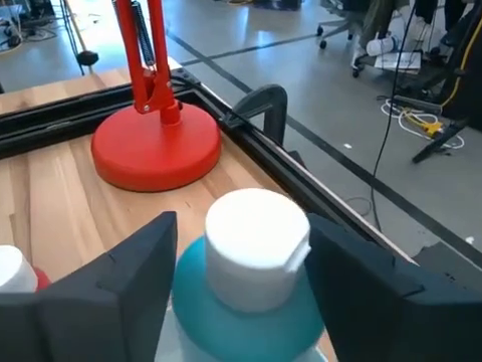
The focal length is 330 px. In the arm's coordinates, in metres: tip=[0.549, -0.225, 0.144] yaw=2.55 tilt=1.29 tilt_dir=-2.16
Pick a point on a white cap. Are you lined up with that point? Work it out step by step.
White cap: pixel (256, 247)
Going straight down, the gripper lands at: (244, 237)
Error right in the picture ≈ 0.001 m
Error up in the picture ≈ -0.022 m
Picture right, in the arm's axes = (cos(yaw), sin(yaw)) = (cos(2.55), sin(2.55)) = (-0.830, 0.558)
Picture up, in the arm's axes = (-sin(yaw), cos(yaw)) = (-0.558, -0.830)
Move = error right · picture right + error up · picture up = 0.001 · (-0.830, 0.558) + (-0.022) · (-0.558, -0.830) = (0.011, 0.019) m
Target = tip + move = (0.549, -0.225) + (0.011, 0.019) = (0.560, -0.206) m
Length of the move = √(0.011² + 0.019²) = 0.022 m
Lined up (within 0.02 m)? 0.022 ≥ 0.02, so no
